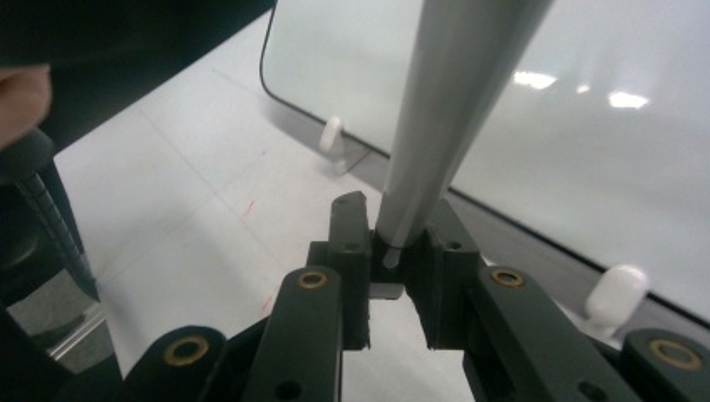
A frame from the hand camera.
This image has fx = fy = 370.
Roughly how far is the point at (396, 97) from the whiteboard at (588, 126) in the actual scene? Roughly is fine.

Approx. 0.10 meters

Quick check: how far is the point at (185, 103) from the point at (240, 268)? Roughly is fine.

Approx. 0.25 meters

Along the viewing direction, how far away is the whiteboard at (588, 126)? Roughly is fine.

Approx. 0.13 meters

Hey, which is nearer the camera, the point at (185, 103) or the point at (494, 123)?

The point at (494, 123)

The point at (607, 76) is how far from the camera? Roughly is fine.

Approx. 0.13 meters

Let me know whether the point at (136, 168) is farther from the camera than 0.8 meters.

No

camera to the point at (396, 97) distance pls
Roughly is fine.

Approx. 0.20 meters

